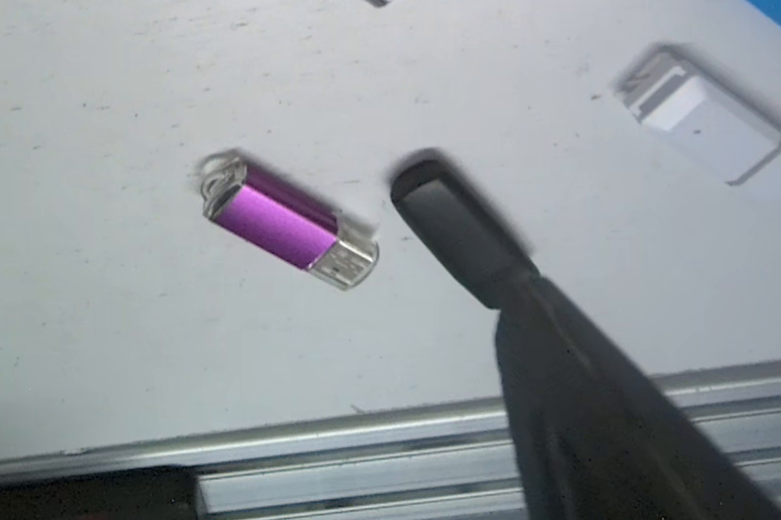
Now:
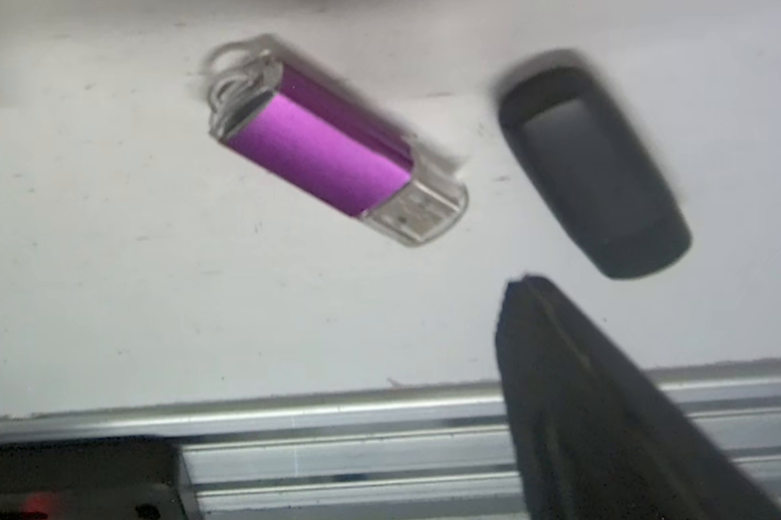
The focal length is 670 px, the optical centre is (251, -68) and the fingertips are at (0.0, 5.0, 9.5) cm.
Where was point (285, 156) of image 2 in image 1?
[253, 227]
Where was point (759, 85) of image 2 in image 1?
[559, 166]
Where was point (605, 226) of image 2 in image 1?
[473, 268]
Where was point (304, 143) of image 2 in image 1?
[264, 218]
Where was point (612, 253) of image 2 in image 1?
[483, 288]
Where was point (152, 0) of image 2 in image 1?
[163, 129]
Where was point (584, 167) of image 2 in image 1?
[451, 227]
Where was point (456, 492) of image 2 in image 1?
[423, 515]
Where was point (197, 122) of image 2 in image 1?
[195, 207]
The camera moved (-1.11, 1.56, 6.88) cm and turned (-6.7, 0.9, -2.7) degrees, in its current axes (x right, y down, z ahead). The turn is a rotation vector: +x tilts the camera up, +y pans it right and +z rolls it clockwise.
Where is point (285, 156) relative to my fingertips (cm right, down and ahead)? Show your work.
In image 1: (253, 227)
Lens distortion: small
Without the rotation = (253, 227) rotated by (6.7, -0.9, 2.7) degrees = (231, 137)
Parallax in x = 231 - 285 = -54 px
Pixels from centre = 231 - 251 = -20 px
Depth = (focal length * move right - pixels from centre * move ahead) / parallax = (670 * (-1.11) - (-20) * 6.88) / (-54) = (-743.7 - (-137.6)) / (-54) = -606.1 / (-54) = 11.2 cm
Right of the camera ≈ 0.6 cm
Down from the camera ≈ 3.5 cm
Offset = (right, down, depth) - fingertips = (0.6, 3.5, 11.2) - (0.0, 5.0, 9.5) = (0.6, -1.5, 1.7) cm
Between the fingers? no
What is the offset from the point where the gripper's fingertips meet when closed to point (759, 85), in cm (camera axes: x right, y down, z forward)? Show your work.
In image 1: (559, 166)
Lens distortion: small
Without the rotation = (559, 166) rotated by (6.7, -0.9, 2.7) degrees = (527, 93)
Parallax in x = 527 - 759 = -232 px
Pixels from centre = 527 - 251 = 276 px
Depth = (focal length * move right - pixels from centre * move ahead) / parallax = (670 * (-1.11) - 276 * 6.88) / (-232) = (-743.7 - 1898.88) / (-232) = -2642.58 / (-232) = 11.4 cm
Right of the camera ≈ 8.7 cm
Down from the camera ≈ 2.4 cm
Offset = (right, down, depth) - fingertips = (8.7, 2.4, 11.4) - (0.0, 5.0, 9.5) = (8.7, -2.6, 1.9) cm
Between the fingers? no
